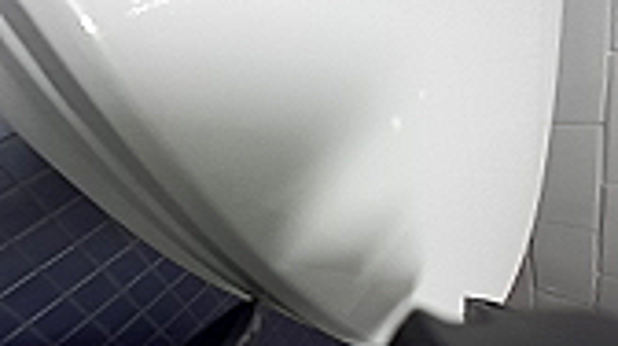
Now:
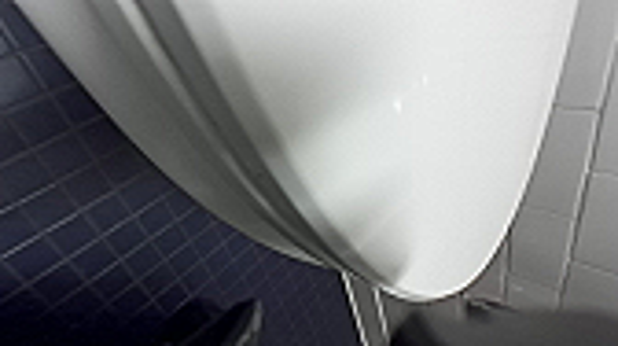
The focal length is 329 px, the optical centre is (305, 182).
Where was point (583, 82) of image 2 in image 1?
[581, 96]
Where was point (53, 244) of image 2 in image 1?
[71, 308]
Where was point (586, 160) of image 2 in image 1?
[598, 171]
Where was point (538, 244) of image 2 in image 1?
[562, 259]
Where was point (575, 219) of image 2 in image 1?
[597, 232]
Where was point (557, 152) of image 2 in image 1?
[566, 166]
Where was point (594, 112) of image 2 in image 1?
[598, 125]
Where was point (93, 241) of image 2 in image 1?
[111, 300]
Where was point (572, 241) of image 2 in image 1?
[596, 254]
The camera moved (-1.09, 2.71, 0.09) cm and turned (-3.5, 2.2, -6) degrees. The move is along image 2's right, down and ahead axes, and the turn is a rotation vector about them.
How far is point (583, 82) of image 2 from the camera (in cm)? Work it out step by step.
In image 1: (581, 96)
Lens distortion: small
With the camera's turn undone = (581, 96) rotated by (3.5, -2.2, 6) degrees = (572, 106)
Parallax in y = 106 - 82 = 24 px
Pixels from centre = 106 - 182 = -76 px
Depth = (focal length * move down - pixels from centre * move ahead) / parallax = (329 * 2.71 - (-76) * 0.09) / 24 = (891.59 - (-6.84)) / 24 = 898.43 / 24 = 37.4 cm
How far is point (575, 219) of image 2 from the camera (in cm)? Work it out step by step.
In image 1: (597, 232)
Lens distortion: small
With the camera's turn undone = (597, 232) rotated by (3.5, -2.2, 6) degrees = (567, 239)
Parallax in y = 239 - 219 = 20 px
Pixels from centre = 239 - 182 = 57 px
Depth = (focal length * move down - pixels from centre * move ahead) / parallax = (329 * 2.71 - 57 * 0.09) / 20 = (891.59 - 5.13) / 20 = 886.46 / 20 = 44.3 cm
